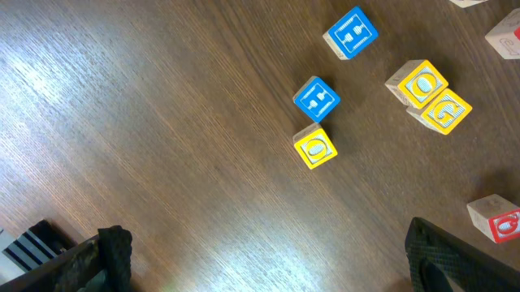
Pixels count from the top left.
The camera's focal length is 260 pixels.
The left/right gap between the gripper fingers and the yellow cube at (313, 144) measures 1.9 inches right.
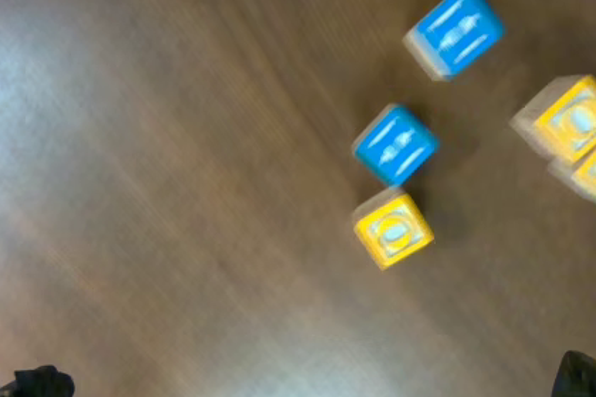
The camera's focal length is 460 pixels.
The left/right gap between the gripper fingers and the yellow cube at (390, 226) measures 2.0 inches right.
